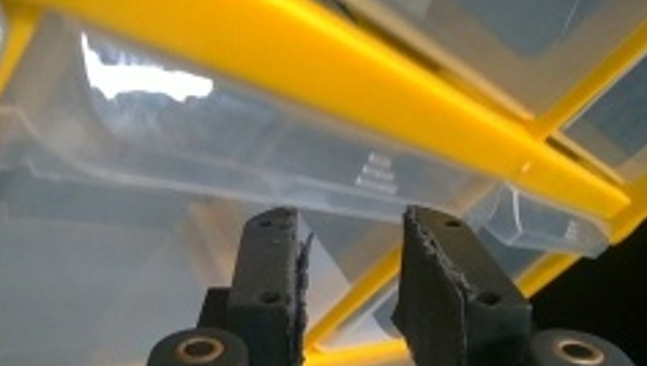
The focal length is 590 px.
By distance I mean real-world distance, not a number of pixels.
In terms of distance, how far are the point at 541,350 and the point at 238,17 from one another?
0.05m

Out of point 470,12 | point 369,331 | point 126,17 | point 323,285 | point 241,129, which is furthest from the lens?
point 369,331

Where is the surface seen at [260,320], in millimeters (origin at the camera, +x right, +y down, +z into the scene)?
(-8, 18, 77)

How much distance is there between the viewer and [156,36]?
0.214ft

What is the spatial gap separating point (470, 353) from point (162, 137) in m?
0.05

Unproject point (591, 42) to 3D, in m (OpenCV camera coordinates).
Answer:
(0.058, -0.030, 0.133)

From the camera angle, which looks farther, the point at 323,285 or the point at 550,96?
the point at 323,285

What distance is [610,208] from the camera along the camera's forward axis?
0.780 feet

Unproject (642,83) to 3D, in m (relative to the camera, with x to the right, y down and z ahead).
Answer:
(0.093, -0.029, 0.178)

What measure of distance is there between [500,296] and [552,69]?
7.2 centimetres

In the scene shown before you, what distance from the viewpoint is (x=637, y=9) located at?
13.3cm

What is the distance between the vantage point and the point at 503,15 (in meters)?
0.11

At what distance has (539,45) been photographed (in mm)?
124

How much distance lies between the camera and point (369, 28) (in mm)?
93

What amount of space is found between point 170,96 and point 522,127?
0.329ft

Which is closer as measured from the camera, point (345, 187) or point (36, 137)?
point (36, 137)

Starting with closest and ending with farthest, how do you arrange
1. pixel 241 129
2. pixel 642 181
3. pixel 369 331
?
pixel 241 129 < pixel 369 331 < pixel 642 181

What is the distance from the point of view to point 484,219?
156 mm

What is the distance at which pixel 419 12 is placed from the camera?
0.322ft

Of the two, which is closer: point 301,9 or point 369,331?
point 301,9

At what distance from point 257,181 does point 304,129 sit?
0.01m

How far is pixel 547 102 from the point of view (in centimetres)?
14.2
